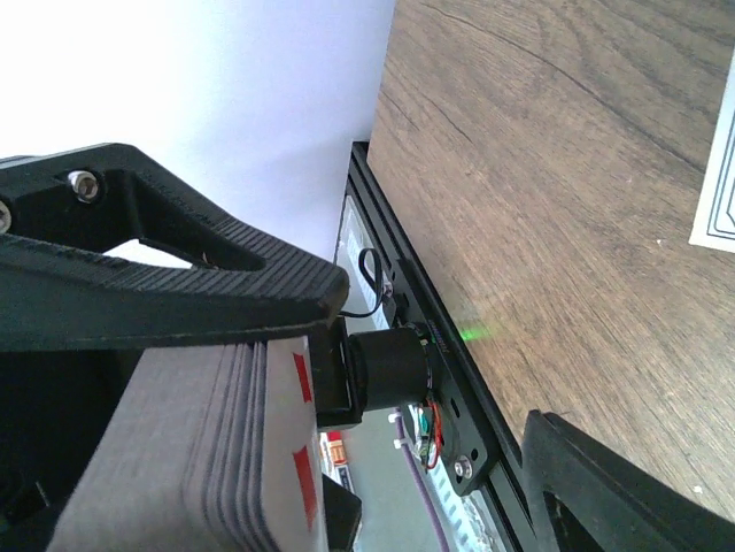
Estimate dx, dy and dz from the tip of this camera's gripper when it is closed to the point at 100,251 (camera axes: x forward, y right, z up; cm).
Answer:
(0.8, -6.3, 4.0)

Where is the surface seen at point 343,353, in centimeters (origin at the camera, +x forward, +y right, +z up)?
(33.4, -1.6, -5.8)

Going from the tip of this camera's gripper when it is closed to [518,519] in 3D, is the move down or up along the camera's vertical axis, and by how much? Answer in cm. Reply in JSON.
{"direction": "down", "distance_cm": 11.4}

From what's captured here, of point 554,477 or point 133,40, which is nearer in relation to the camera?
point 554,477

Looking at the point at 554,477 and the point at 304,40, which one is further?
the point at 304,40

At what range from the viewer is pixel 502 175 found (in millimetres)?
270

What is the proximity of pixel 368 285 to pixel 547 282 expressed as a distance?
0.963ft

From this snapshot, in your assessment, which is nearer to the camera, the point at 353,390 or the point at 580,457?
the point at 580,457

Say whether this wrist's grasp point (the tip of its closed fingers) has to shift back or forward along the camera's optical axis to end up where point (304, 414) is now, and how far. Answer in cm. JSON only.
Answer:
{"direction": "back", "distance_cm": 2.1}

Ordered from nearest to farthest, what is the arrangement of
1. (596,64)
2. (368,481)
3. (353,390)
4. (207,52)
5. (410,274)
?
(596,64) → (353,390) → (410,274) → (207,52) → (368,481)

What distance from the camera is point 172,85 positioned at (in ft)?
1.49

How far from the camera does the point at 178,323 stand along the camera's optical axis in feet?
0.23

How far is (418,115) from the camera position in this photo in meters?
0.38

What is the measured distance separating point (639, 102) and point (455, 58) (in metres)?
0.16

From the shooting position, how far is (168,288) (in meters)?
0.07

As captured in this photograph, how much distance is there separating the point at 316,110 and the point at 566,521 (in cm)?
50.5

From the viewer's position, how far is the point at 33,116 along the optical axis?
44.0 cm

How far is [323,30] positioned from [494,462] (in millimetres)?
430

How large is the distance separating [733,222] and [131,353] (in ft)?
0.60

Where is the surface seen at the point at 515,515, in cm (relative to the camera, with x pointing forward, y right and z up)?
(27.5, 9.3, -14.8)

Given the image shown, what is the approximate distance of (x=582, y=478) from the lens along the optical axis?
2.70 inches

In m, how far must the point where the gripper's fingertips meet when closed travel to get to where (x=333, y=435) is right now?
0.65

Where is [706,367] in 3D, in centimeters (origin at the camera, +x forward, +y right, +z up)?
(16.0, 12.3, -3.3)

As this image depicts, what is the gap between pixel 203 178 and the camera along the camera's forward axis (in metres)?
0.54

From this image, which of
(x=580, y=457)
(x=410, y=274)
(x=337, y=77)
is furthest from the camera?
(x=337, y=77)

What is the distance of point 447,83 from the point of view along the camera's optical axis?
12.89 inches

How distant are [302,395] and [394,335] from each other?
28.2 centimetres
